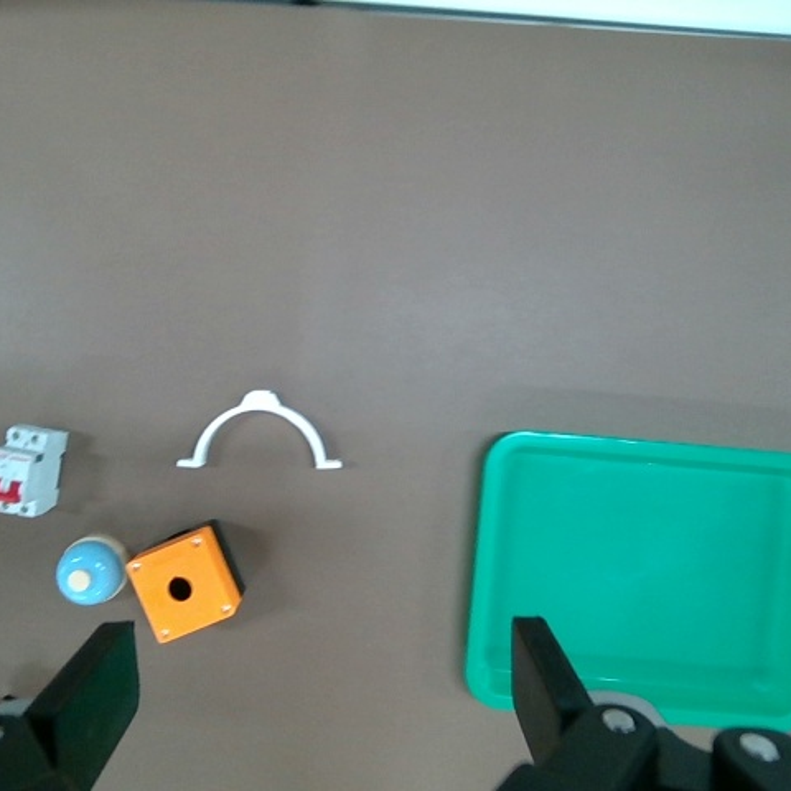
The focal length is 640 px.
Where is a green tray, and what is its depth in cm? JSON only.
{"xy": [671, 561], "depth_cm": 61.6}
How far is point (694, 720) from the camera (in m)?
0.60
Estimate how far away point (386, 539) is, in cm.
61.6
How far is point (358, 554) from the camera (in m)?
0.62
